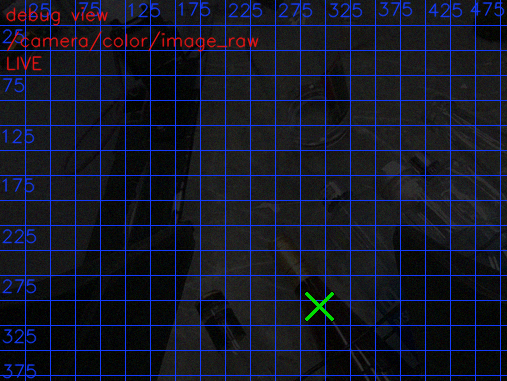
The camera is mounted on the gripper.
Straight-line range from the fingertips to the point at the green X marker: 203 mm.
